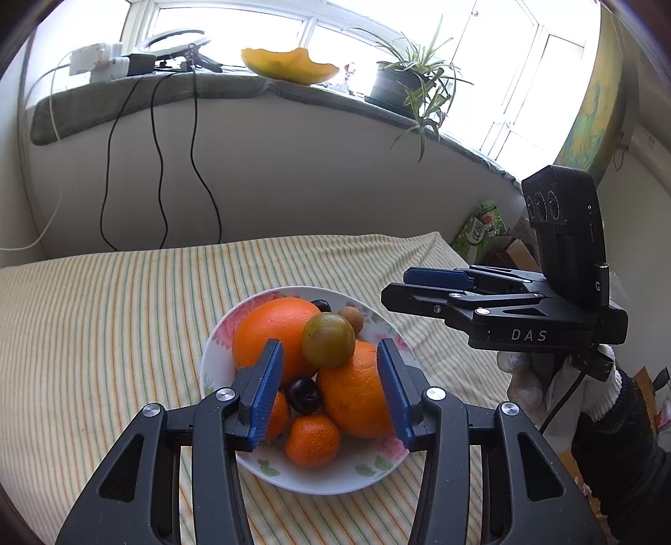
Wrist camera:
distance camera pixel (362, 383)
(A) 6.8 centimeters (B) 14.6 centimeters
(B) 14.6 centimeters
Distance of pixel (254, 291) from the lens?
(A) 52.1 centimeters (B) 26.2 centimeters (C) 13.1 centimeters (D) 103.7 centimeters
(B) 26.2 centimeters
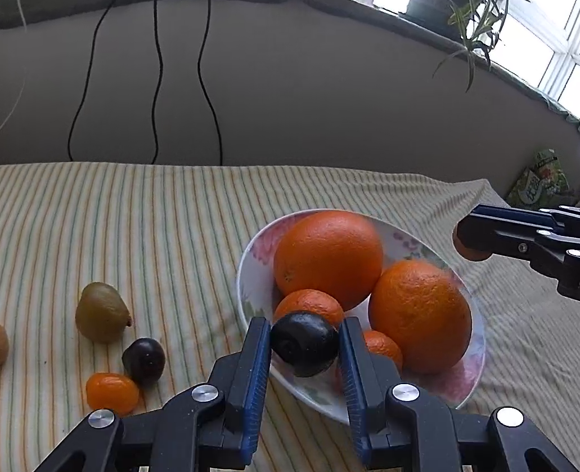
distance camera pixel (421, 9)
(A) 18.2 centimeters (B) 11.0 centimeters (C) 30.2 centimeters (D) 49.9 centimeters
(D) 49.9 centimeters
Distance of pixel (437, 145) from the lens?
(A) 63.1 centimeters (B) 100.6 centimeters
(A) 63.1 centimeters
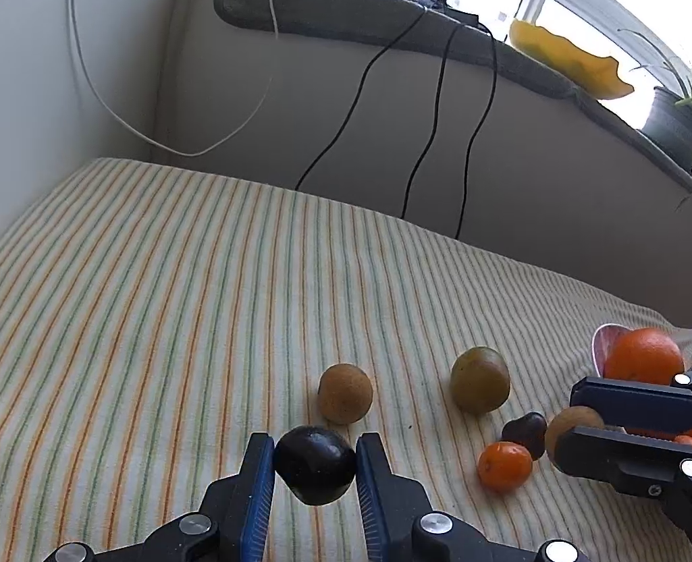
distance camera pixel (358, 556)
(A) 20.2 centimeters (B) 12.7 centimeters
(B) 12.7 centimeters
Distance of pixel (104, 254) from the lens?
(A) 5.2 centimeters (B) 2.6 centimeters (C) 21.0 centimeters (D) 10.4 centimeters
(C) 21.0 centimeters
